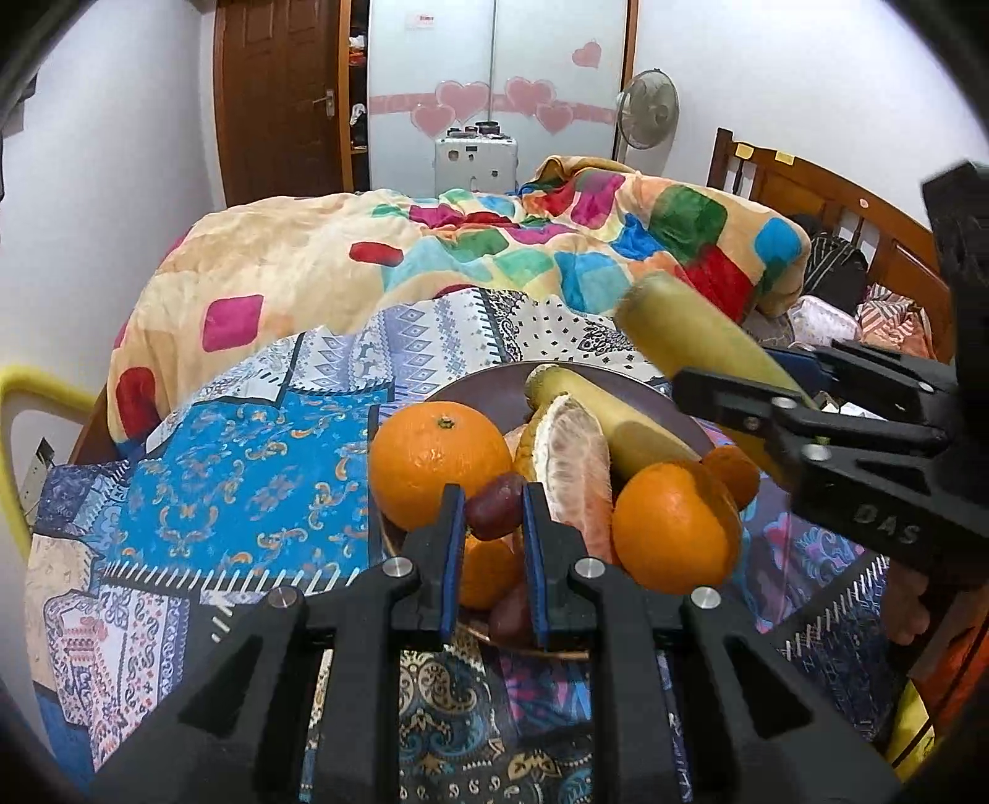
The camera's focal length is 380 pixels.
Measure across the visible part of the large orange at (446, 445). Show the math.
True size ≈ 6.1 cm
Edges: (372, 494), (487, 419)
Size in pixels = sqrt((487 - 372)^2 + (494 - 419)^2) = 137 px
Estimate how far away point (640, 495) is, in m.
0.137
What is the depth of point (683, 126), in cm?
133.1
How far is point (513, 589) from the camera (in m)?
0.132
